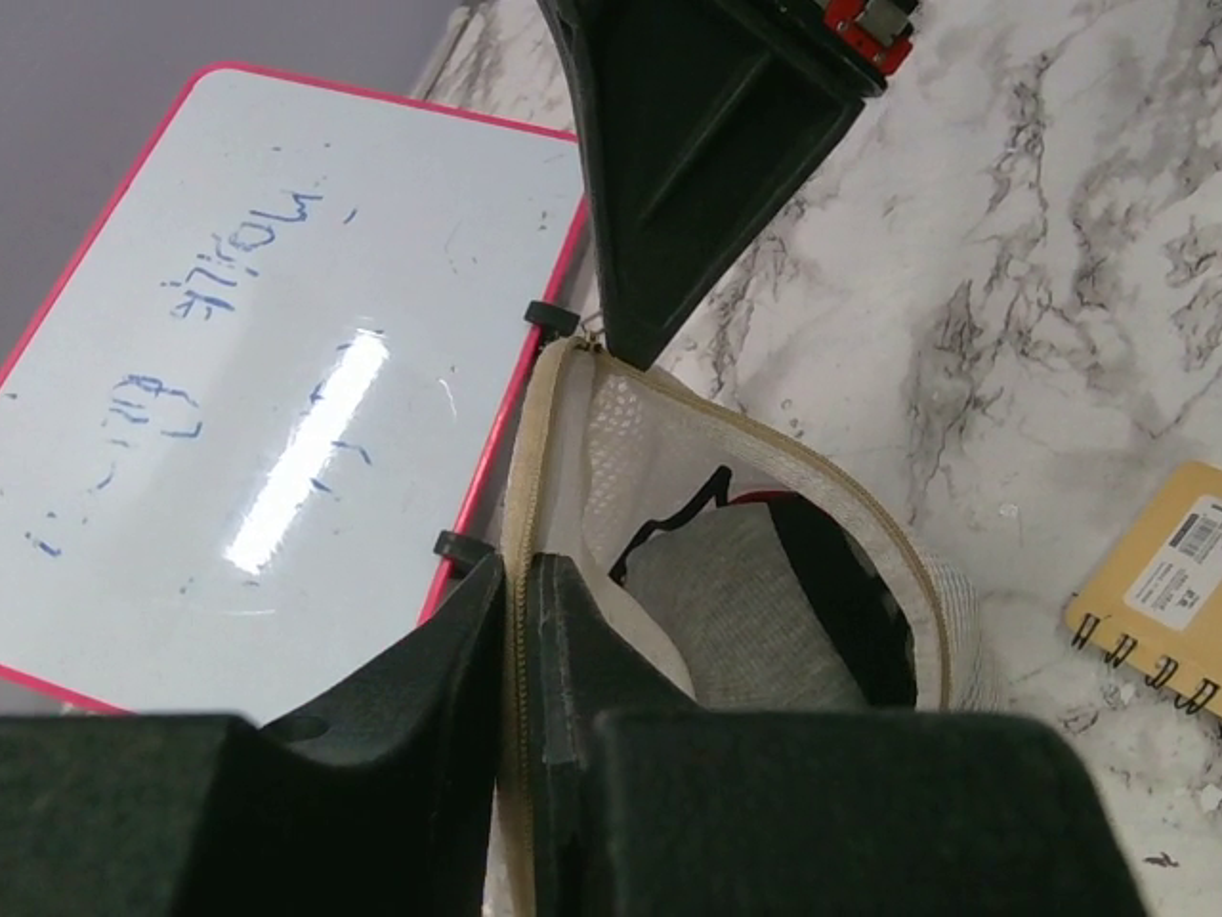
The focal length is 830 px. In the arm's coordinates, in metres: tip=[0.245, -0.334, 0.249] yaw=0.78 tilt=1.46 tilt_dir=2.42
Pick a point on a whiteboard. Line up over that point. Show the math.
Whiteboard: pixel (207, 476)
Spot straight below the gripper: (843, 792)
Error right in the picture ~ -0.287 m
Error up in the picture ~ 0.178 m
Picture right, in the arm's axes = (cos(yaw), sin(yaw)) = (cos(0.78), sin(0.78)) = (0.711, 0.703)
Picture up, in the arm's axes = (-sin(yaw), cos(yaw)) = (-0.703, 0.711)
Move = error right * picture right + error up * picture up = -0.287 * (0.711, 0.703) + 0.178 * (-0.703, 0.711) = (-0.329, -0.075) m
New position = tip + move = (0.245, -0.334) + (-0.329, -0.075) = (-0.084, -0.409) m
Length of the move = sqrt((-0.329)**2 + (-0.075)**2) = 0.337 m
Lined up before the move (within 0.02 m)? 0.337 >= 0.02, so no
